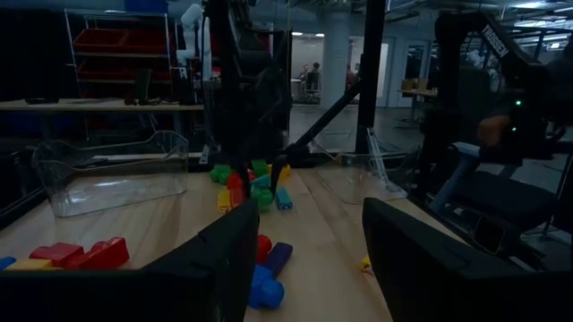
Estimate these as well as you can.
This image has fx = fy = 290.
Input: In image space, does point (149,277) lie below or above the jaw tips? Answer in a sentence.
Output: Point (149,277) appears below the jaw tips in the picture.
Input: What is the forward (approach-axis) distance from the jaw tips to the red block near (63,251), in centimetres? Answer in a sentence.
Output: The gripper's remaining advance to be level with the red block near (63,251) is 20.0 centimetres.
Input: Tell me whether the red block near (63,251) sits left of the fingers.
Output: yes
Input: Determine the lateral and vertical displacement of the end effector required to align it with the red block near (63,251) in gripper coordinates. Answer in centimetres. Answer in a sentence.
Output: To center the red block near (63,251) on the tool axis, the gripper moves 29.1 centimetres to the left and 16.9 centimetres down.
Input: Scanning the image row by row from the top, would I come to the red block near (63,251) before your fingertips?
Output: No.
